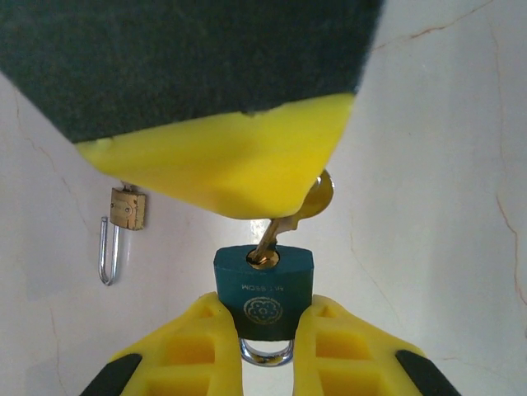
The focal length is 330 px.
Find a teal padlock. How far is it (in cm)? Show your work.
Position in the image: (266, 300)
Edges: (217, 292), (311, 292)
Size in the image = 311 − 217 = 94 px
True size ≈ 2.4 cm
Depth = focal length × true size / size in the image = 330 × 2.4 / 94 = 8.4 cm
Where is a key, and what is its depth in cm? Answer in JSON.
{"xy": [319, 197], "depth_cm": 6.8}
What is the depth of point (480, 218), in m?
0.137
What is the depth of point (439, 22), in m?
0.140
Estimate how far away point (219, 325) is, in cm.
7.5
